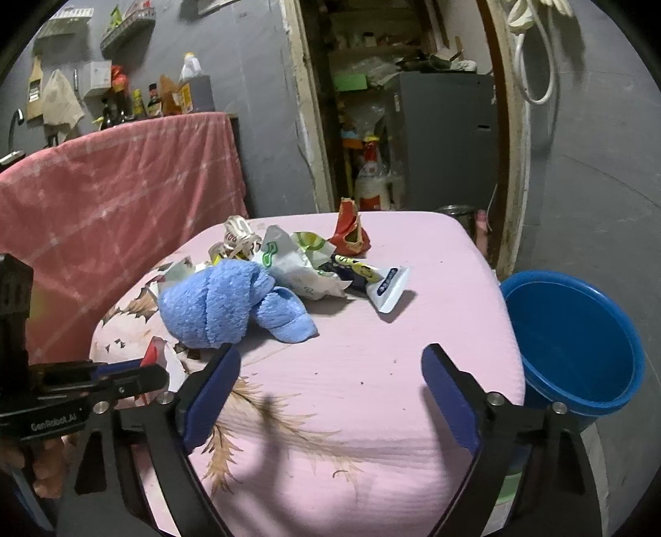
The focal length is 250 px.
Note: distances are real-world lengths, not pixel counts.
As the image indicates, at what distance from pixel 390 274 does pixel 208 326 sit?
0.440 feet

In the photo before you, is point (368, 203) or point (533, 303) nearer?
point (533, 303)

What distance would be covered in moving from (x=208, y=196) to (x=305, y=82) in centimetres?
45.4

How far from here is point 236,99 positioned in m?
0.64

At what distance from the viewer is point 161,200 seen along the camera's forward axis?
39.5 cm

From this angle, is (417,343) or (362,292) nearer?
(417,343)

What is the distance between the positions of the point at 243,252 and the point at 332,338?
120 millimetres

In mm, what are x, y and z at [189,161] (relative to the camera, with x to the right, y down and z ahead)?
(-310, -256, 466)

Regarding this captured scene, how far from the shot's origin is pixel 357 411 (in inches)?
4.98

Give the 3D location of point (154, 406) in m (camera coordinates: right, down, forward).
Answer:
(-0.057, 0.043, 0.061)

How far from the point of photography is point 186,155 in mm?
456

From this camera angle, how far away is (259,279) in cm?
17.5

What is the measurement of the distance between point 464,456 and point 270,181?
2.806 feet

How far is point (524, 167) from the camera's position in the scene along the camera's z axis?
62.4 centimetres

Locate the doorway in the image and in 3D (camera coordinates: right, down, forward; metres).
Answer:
[412, 124], at (0.374, -0.667, 0.931)

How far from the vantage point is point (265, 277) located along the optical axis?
177mm

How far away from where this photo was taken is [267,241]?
0.18m
